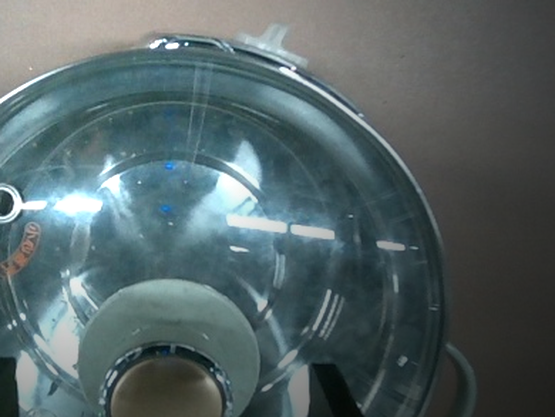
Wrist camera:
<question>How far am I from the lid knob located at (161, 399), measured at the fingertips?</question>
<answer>1.6 centimetres</answer>
